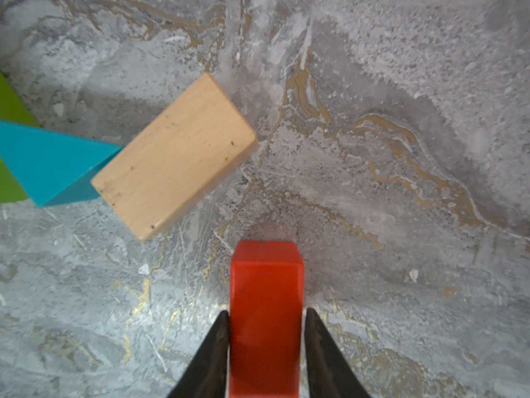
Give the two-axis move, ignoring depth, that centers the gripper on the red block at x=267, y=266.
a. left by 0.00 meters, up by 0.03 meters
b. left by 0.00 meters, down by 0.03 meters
a
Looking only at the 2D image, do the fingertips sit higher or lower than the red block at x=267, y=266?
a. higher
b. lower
b
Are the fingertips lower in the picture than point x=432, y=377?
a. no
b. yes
a
